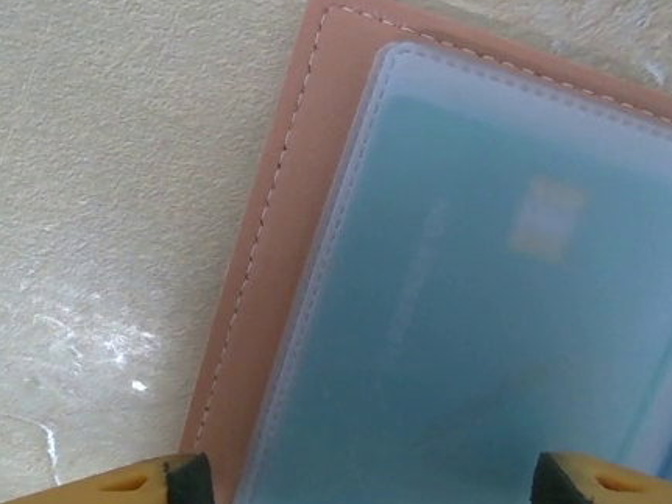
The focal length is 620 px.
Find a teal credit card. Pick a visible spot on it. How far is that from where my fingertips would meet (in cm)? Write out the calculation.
Where the fingertips would meet: pixel (371, 481), depth: about 9.4 cm
Teal credit card: pixel (535, 256), depth: about 8.9 cm
Forward = object depth - fingertip depth = 8.9 - 9.4 = -0.5 cm
Right of the fingertips: about 2.4 cm
Down from the fingertips: about -3.4 cm
Distance = sqrt(forward^2 + right^2 + down^2) = sqrt((-0.5)^2 + 2.4^2 + (-3.4)^2) = 4.2 cm
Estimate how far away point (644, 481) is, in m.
0.08
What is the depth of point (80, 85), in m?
0.10
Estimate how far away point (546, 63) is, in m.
0.09
